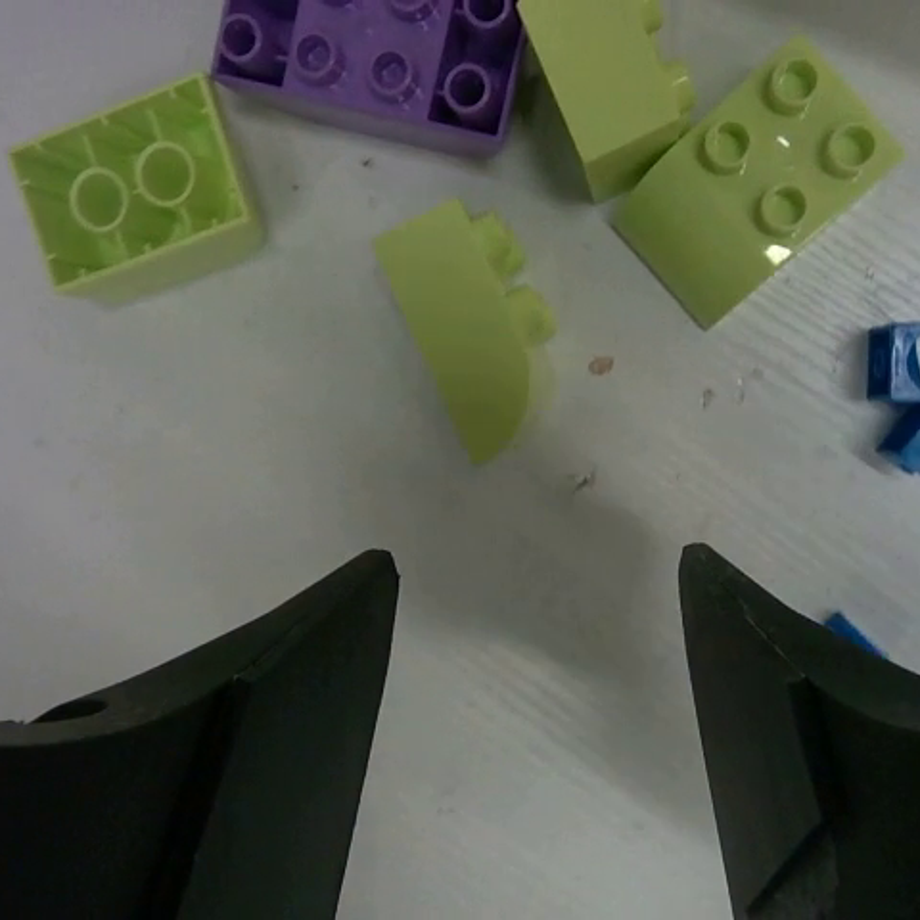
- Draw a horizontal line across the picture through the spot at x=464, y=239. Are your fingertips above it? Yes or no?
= no
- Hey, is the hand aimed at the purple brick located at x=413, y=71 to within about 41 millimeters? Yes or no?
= no
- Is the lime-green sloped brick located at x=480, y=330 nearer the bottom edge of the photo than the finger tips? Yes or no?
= no
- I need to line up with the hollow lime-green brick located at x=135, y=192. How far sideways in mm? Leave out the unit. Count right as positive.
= -86
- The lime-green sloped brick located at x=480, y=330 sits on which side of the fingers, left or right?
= left
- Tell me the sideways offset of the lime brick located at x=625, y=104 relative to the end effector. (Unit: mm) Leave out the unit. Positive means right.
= +17
